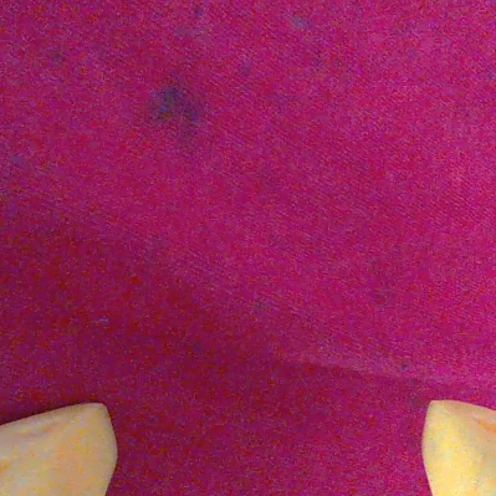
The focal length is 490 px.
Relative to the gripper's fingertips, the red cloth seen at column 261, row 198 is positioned 1 millimetre left, 40 millimetres up and 18 millimetres forward.
